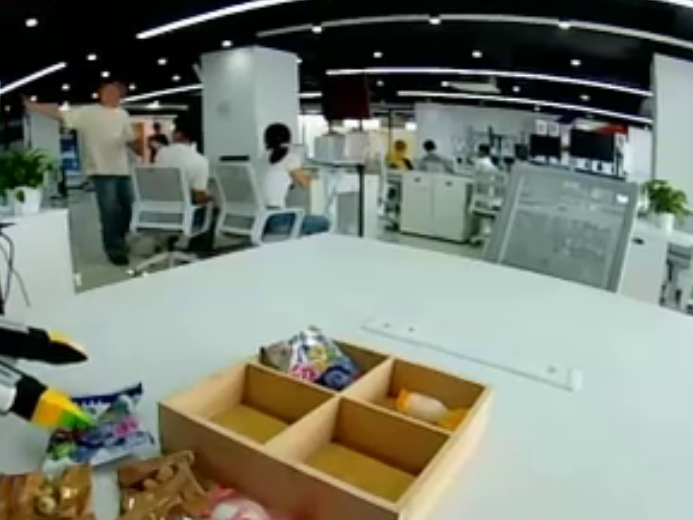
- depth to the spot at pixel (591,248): 1.30 metres
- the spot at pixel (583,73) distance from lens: 5.81 metres
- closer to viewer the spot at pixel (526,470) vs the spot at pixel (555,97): the spot at pixel (526,470)
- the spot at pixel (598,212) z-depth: 1.30 metres
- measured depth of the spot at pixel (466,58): 6.05 metres
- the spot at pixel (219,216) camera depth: 3.49 metres
